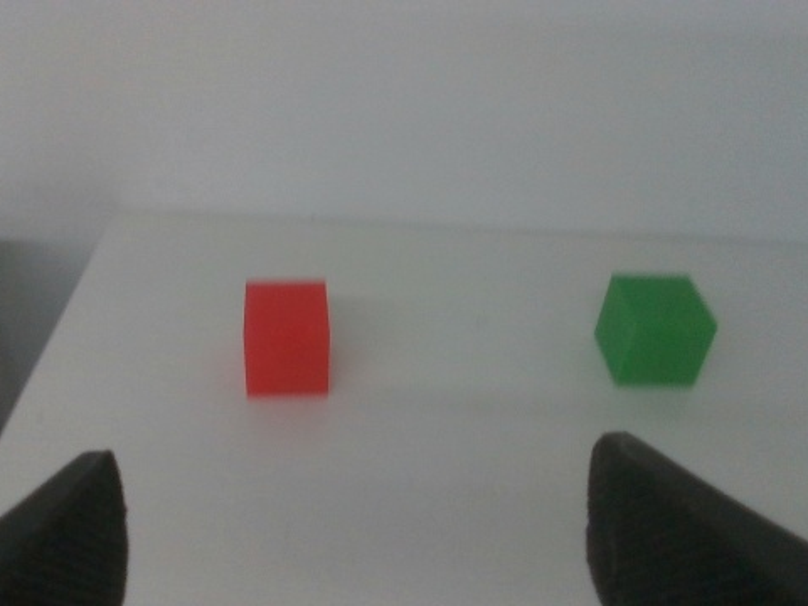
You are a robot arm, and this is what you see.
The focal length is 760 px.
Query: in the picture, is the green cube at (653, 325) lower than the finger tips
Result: No
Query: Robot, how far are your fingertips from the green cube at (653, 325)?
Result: Approximately 0.395m
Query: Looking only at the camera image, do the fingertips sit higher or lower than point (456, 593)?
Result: Higher
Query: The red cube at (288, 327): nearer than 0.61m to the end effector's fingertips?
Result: Yes
